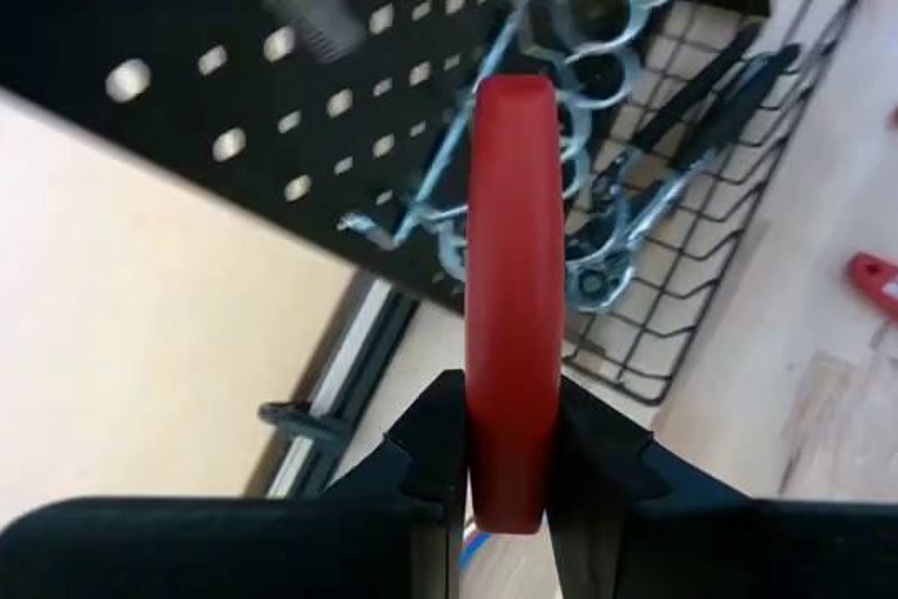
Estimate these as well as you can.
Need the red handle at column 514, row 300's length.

It's about 7.4 cm long.

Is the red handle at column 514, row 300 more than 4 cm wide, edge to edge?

No

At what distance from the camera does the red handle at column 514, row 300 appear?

8.1 cm, roughly.

